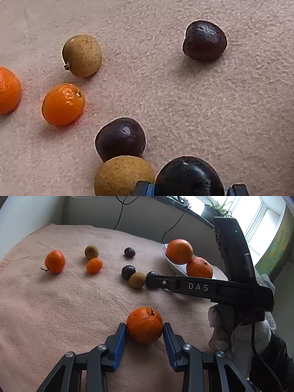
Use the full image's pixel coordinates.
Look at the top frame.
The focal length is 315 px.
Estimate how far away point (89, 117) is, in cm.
18.2
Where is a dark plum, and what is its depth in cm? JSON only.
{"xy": [190, 190], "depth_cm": 11.4}
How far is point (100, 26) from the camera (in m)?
0.237
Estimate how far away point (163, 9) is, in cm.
21.8
